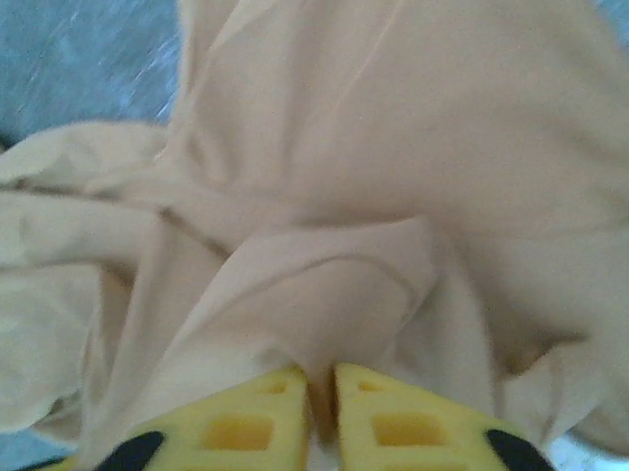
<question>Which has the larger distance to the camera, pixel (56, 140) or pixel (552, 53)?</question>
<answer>pixel (56, 140)</answer>
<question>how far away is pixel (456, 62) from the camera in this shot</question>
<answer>about 5.3 inches</answer>
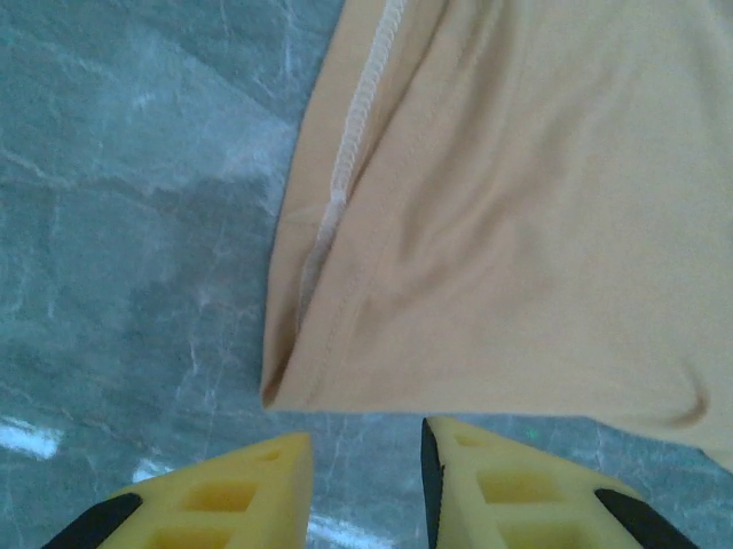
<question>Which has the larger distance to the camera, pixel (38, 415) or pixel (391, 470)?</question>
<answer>pixel (391, 470)</answer>
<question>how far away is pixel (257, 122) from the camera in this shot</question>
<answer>about 5.3 inches</answer>
